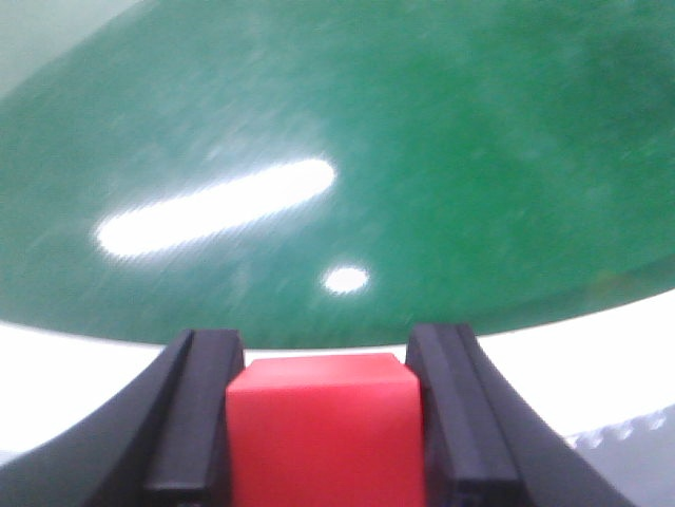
camera range to point [518, 287]: 368 mm.
depth to point [533, 480]: 68 mm.
point [43, 426] distance from lens: 285 mm.
